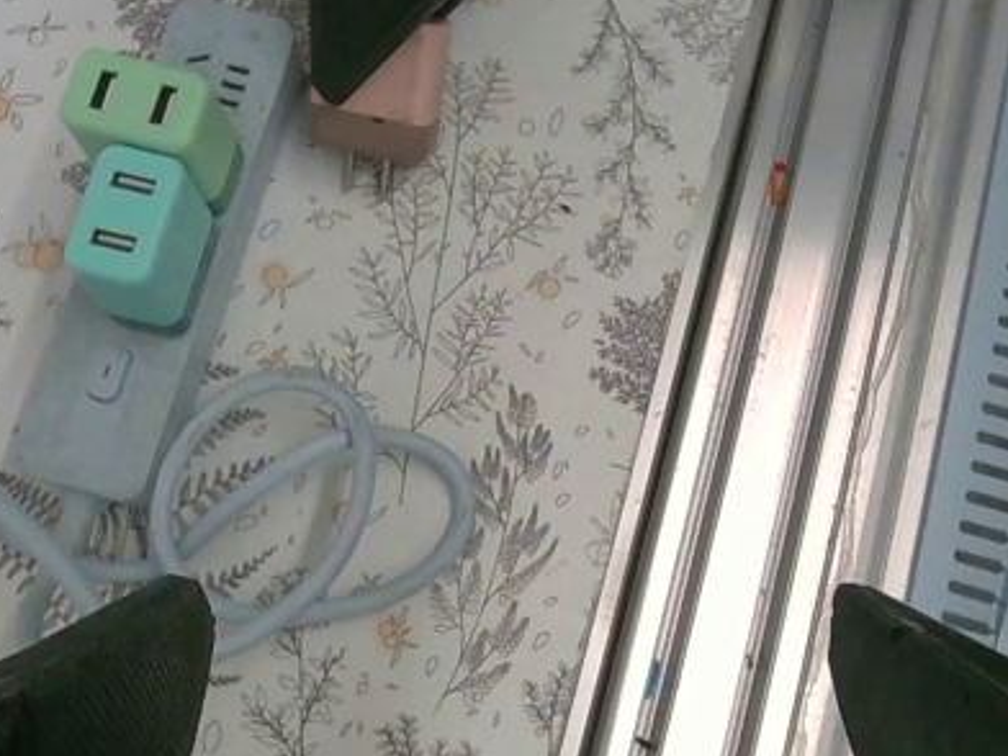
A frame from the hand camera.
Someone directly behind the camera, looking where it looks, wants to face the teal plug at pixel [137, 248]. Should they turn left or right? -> left
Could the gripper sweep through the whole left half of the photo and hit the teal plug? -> yes
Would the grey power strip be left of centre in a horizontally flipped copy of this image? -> no
